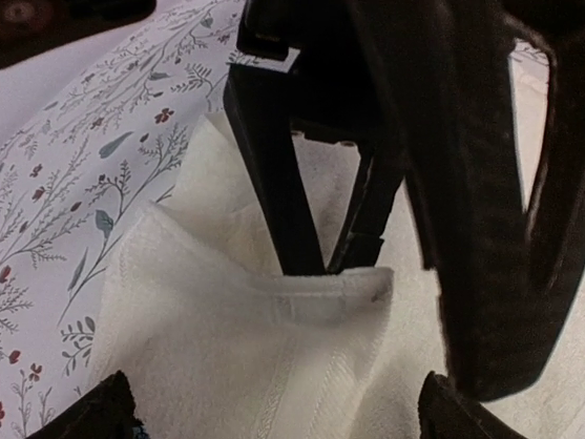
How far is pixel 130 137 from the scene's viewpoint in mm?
244

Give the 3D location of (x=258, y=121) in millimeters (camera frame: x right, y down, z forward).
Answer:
(-9, -28, 99)

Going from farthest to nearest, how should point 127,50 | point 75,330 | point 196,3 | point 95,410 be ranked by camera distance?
1. point 196,3
2. point 127,50
3. point 75,330
4. point 95,410

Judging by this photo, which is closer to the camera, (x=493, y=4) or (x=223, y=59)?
(x=493, y=4)

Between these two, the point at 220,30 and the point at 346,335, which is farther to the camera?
the point at 220,30

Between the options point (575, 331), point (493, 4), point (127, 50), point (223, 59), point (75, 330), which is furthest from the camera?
point (127, 50)

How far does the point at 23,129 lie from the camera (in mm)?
336

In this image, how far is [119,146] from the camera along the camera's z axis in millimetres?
242

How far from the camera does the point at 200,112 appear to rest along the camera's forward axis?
0.236 m

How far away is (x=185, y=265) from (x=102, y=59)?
1.224ft

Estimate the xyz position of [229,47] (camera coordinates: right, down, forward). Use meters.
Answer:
(-0.053, -0.149, 0.283)

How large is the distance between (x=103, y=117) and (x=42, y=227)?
0.378ft

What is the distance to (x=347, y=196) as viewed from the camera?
0.535 feet

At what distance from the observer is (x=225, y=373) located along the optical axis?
0.120 m

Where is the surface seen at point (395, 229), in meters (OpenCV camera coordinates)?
(0.043, 0.004, 0.147)

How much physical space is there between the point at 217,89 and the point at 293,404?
0.215 metres

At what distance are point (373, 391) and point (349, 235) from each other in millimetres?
58

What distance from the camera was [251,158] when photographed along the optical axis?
97 millimetres

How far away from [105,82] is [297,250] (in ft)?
1.101

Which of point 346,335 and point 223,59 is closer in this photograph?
point 346,335

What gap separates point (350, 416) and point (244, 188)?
0.118 m

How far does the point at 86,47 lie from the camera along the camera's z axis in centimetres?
37.4

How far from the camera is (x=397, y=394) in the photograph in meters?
0.112
